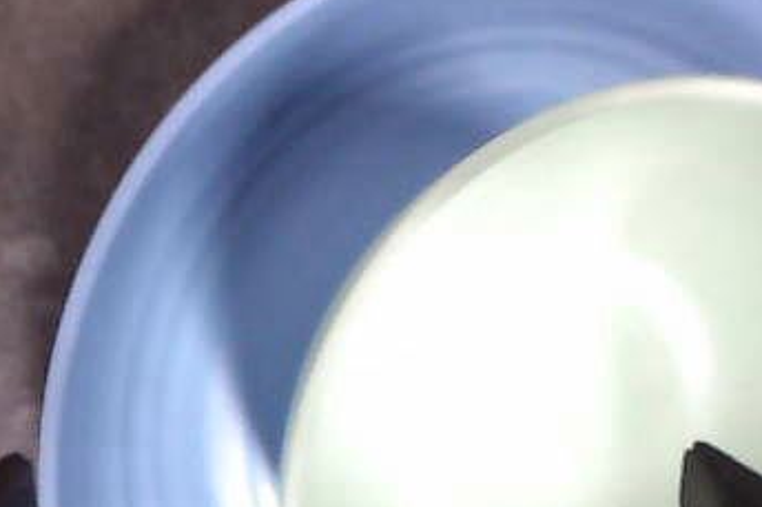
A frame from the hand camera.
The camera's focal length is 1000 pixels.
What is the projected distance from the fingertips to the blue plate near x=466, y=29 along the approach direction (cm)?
9.6cm forward.
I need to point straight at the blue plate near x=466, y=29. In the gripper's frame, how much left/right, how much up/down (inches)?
It's 0.8in right and 1.6in up.
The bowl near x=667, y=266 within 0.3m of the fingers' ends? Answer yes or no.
yes
